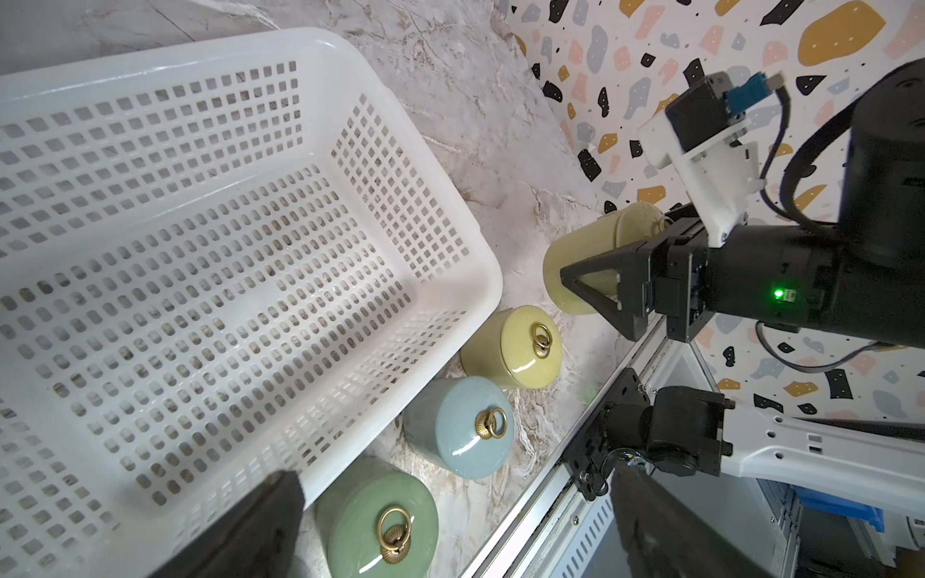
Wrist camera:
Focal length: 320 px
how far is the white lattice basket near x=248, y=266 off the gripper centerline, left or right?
left: 18.7 cm
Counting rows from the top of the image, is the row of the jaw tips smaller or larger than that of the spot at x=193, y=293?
larger
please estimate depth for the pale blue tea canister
26.6 cm
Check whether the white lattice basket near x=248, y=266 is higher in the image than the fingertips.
yes
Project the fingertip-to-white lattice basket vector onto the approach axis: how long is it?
20.9 cm
